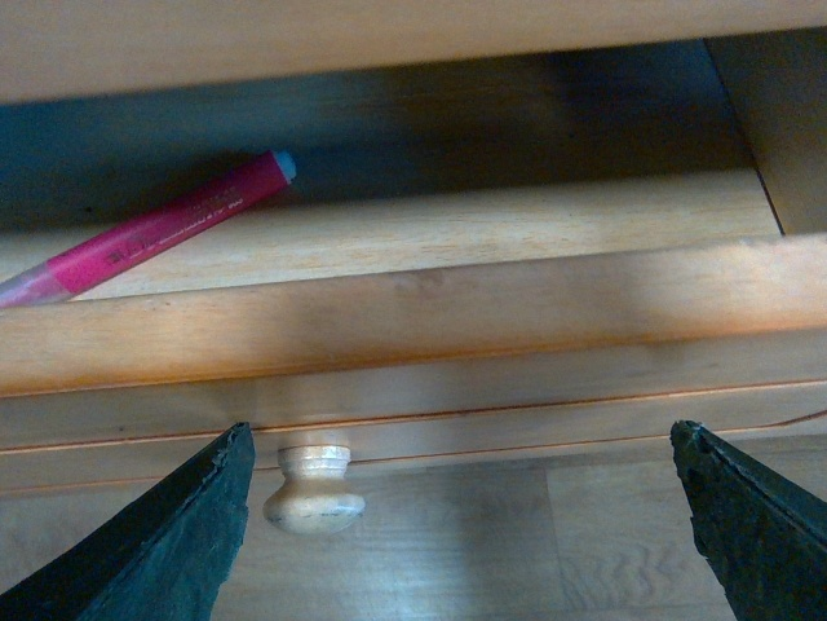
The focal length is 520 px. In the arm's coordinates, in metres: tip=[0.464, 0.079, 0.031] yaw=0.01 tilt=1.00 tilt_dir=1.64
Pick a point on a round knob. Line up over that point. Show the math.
Round knob: pixel (315, 489)
Where the gripper would land: (454, 432)
Error right in the picture ≈ -0.031 m
Error up in the picture ≈ -0.009 m
Picture right, in the arm's axes = (cos(yaw), sin(yaw)) = (cos(0.01), sin(0.01)) = (1.000, 0.010)
Picture up, in the arm's axes = (-sin(yaw), cos(yaw)) = (-0.010, 1.000)
Move = error right × picture right + error up × picture up = -0.031 × (1.000, 0.010) + (-0.009) × (-0.010, 1.000) = (-0.031, -0.009) m
Goal = tip + move = (0.464, 0.079) + (-0.031, -0.009) = (0.433, 0.070) m
Length of the move = √((-0.031)² + (-0.009)²) = 0.032 m
Already lined up (within 0.02 m)? 0.032 ≥ 0.02, so no
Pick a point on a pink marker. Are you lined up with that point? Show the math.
Pink marker: pixel (155, 233)
Where the gripper would land: (454, 432)
Error right in the picture ≈ -0.109 m
Error up in the picture ≈ 0.087 m
Picture right, in the arm's axes = (cos(yaw), sin(yaw)) = (cos(0.01), sin(0.01)) = (1.000, 0.010)
Picture up, in the arm's axes = (-sin(yaw), cos(yaw)) = (-0.010, 1.000)
Move = error right × picture right + error up × picture up = -0.109 × (1.000, 0.010) + 0.087 × (-0.010, 1.000) = (-0.110, 0.086) m
Goal = tip + move = (0.464, 0.079) + (-0.110, 0.086) = (0.354, 0.165) m
Length of the move = √((-0.110)² + 0.086²) = 0.140 m
Lined up (within 0.02 m)? 0.140 ≥ 0.02, so no
